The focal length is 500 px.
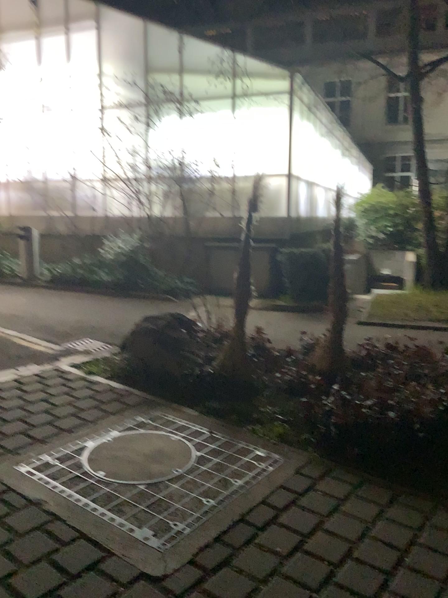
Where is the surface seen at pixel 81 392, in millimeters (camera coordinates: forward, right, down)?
(4023, -1144, 808)

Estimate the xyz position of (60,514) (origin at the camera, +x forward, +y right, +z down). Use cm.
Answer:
(242, -79, 108)

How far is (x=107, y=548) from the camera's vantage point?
2.19 metres

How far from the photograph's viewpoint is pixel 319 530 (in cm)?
240

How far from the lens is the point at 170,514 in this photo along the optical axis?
2.46 m

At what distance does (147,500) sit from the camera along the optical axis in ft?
8.43

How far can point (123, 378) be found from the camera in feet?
14.0

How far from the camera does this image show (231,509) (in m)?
2.54

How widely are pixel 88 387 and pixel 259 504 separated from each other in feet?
6.65

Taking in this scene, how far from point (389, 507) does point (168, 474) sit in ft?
3.98

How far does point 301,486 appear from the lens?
2.80m

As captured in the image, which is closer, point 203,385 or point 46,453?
point 46,453

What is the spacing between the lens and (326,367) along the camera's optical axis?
4336 mm

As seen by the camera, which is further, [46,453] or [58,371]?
[58,371]

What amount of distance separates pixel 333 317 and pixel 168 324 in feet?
4.86

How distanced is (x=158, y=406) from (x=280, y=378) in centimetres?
107

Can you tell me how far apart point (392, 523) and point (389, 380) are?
105 centimetres

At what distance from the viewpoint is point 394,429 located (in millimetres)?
3346

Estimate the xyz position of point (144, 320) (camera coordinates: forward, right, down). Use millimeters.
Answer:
(4645, -732, 258)

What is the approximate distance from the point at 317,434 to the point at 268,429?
381mm
